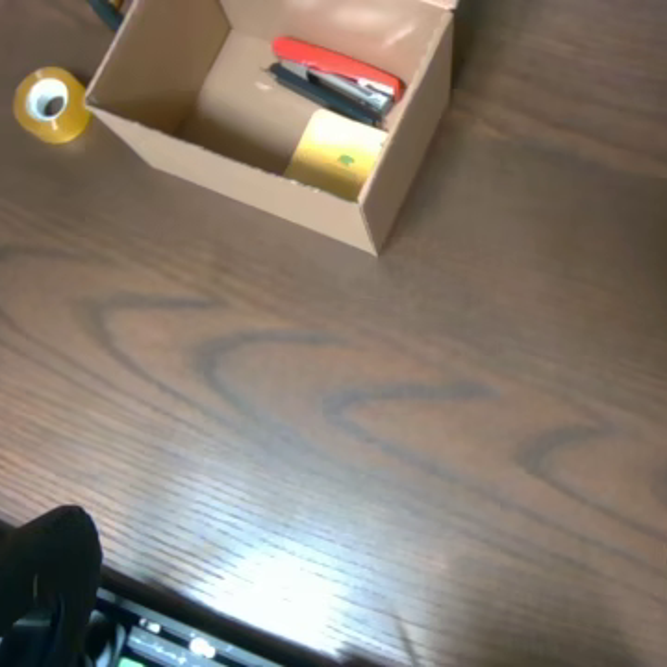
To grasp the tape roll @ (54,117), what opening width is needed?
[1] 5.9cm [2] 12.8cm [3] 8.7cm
[1] 5.9cm
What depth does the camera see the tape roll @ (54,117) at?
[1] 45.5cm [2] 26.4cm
[1] 45.5cm
